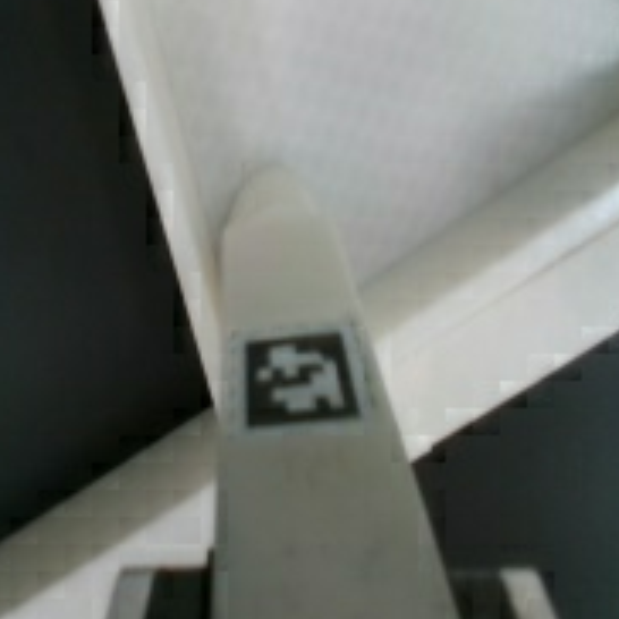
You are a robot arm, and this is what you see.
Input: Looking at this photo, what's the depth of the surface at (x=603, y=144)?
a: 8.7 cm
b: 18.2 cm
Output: b
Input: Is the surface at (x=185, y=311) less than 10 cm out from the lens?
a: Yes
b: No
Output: b
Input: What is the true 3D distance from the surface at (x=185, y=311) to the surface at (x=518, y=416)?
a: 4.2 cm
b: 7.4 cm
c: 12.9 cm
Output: c
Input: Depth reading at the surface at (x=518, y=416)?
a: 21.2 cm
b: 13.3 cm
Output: a
